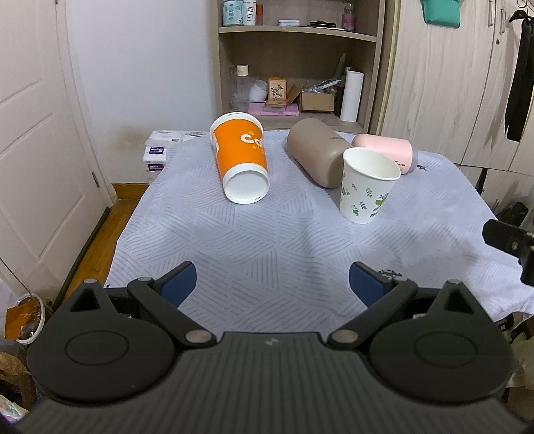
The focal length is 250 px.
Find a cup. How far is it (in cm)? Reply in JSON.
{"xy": [236, 133], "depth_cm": 34.4}
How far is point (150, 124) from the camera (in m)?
1.090
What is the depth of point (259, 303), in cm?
22.5
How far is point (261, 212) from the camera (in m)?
0.324
